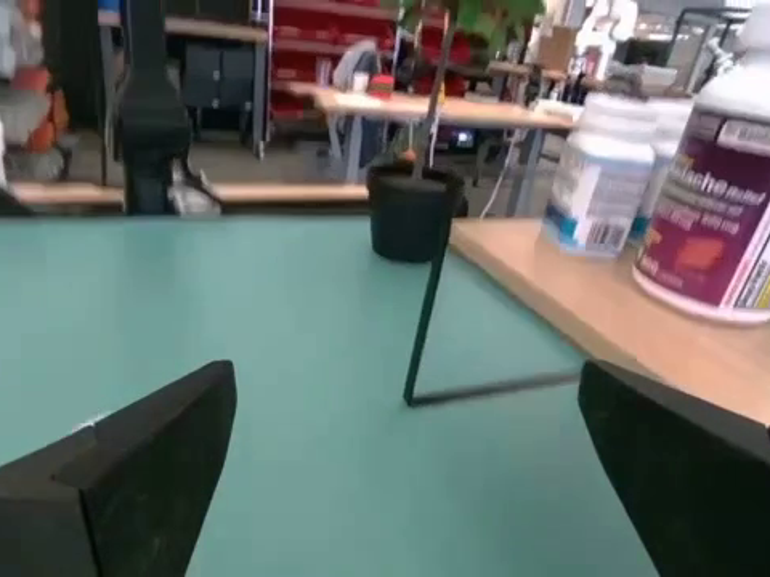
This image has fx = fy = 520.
Query: Scanning the photo from its right edge to its left, does the centre come after or before the white bottle at <602, 175>?
Result: after
Query: Which half of the picture would contain the white bottle at <602, 175>, right or left, after a flip that keeps the top and bottom edges where they are?
Result: left
